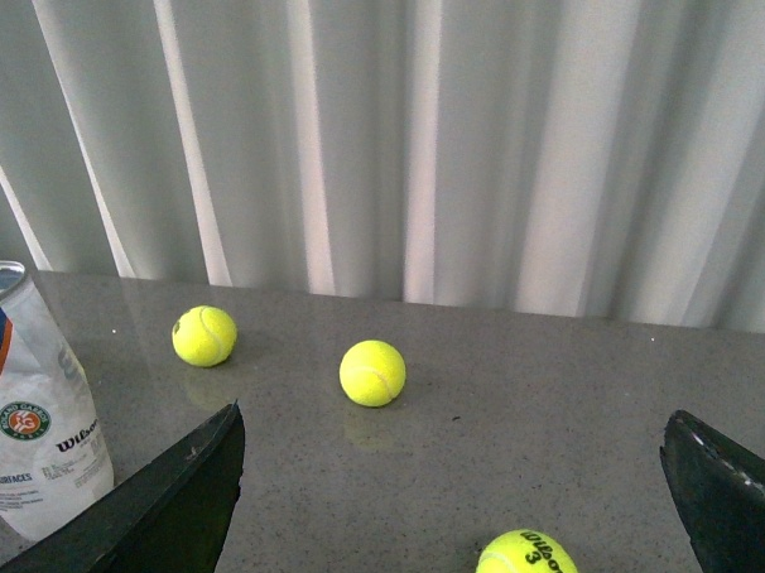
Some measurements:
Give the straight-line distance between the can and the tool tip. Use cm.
34.3 cm
